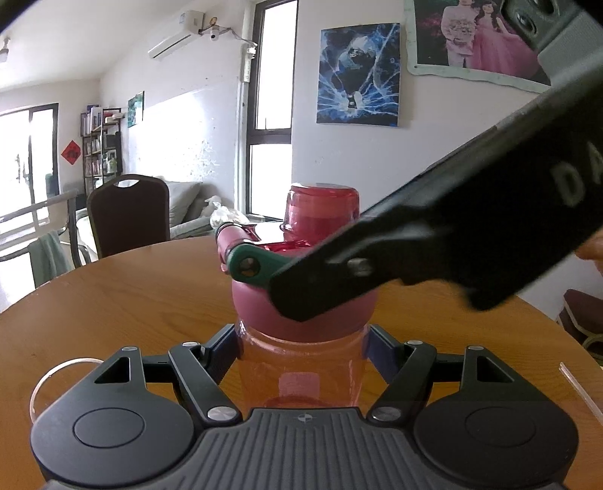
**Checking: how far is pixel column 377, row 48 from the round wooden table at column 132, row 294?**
They're about 5ft apart.

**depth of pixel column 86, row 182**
Roughly 11ft from the viewpoint.

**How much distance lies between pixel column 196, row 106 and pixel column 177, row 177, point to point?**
approx 2ft

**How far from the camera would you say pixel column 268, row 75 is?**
Around 5ft.

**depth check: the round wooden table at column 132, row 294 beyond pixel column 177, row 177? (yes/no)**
No

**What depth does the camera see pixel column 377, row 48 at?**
It's 3ft away.

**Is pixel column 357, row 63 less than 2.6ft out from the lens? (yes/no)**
No

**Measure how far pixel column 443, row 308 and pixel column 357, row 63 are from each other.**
They're about 4ft apart.

